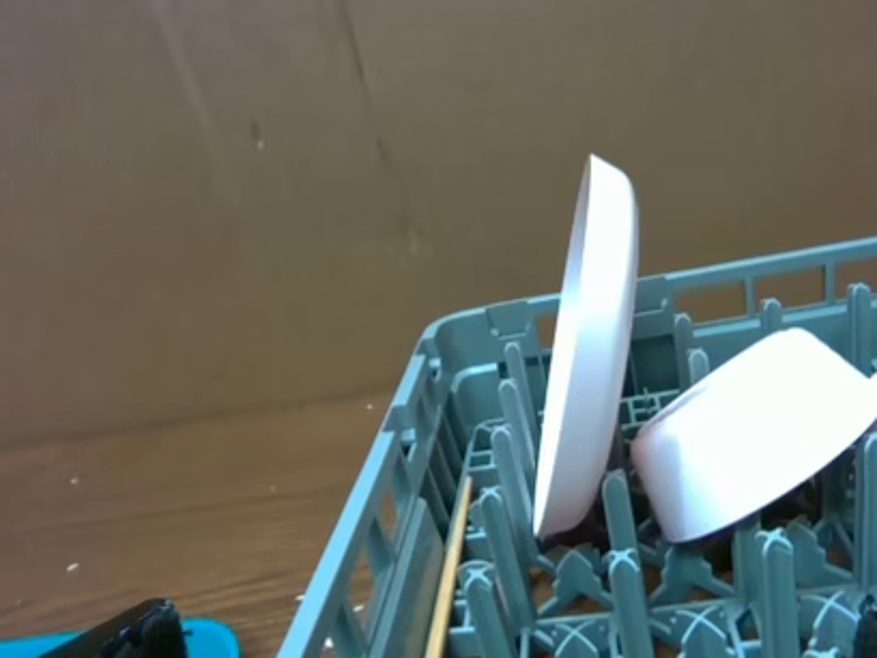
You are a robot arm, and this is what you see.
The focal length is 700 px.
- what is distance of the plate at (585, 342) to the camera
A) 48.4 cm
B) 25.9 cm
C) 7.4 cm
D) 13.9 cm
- B) 25.9 cm
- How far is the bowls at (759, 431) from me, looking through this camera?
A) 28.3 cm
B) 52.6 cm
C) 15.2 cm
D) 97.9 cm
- A) 28.3 cm
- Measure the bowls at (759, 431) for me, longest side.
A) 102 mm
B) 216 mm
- A) 102 mm
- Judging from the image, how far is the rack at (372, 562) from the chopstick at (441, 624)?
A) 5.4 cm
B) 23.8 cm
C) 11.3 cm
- A) 5.4 cm
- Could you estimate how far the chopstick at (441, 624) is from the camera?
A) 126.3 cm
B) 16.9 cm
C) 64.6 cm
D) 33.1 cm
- D) 33.1 cm
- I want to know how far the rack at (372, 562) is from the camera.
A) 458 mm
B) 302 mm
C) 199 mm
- B) 302 mm
